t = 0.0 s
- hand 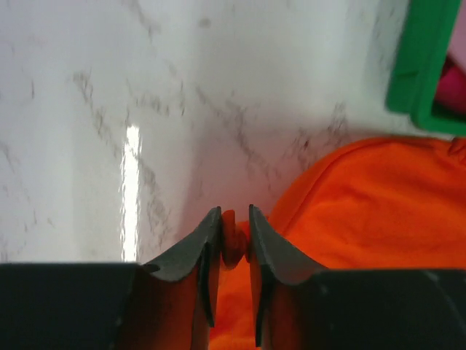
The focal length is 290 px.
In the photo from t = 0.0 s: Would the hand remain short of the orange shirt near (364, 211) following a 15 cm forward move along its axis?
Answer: no
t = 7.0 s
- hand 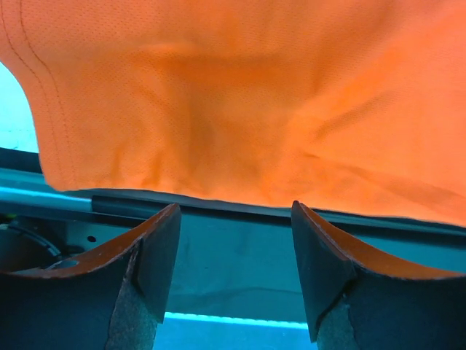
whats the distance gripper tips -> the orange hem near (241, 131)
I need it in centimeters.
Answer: Around 4.6 cm, I'd say.
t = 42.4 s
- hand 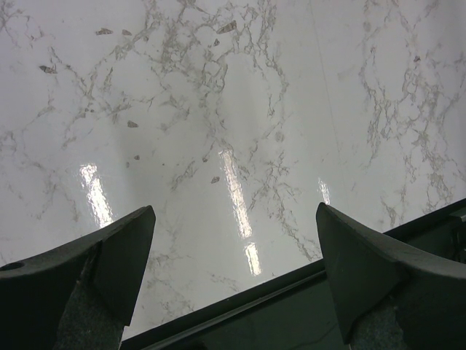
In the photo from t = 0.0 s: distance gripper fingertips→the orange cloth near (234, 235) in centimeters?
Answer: 2.5 cm from the fingertips.
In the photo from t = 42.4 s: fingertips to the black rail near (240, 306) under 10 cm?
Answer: no
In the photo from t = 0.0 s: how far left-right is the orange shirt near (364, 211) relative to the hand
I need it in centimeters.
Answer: 13.2 cm right or so.
